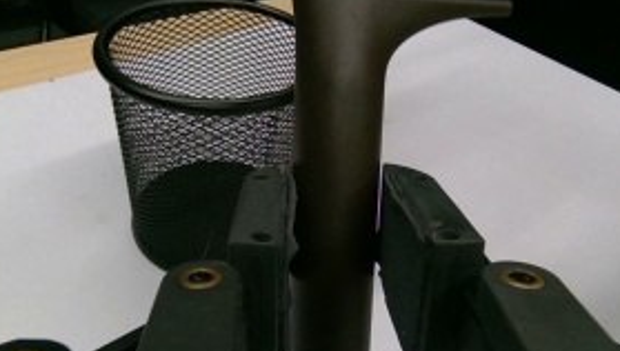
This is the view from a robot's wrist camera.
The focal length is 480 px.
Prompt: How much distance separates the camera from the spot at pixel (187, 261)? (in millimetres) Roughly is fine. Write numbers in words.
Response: two hundred eighteen millimetres

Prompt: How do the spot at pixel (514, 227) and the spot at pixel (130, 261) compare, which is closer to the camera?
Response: the spot at pixel (130, 261)

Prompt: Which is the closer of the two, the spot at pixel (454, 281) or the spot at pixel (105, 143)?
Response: the spot at pixel (454, 281)

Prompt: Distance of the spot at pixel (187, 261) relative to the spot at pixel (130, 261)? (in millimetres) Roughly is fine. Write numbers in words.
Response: thirty-one millimetres

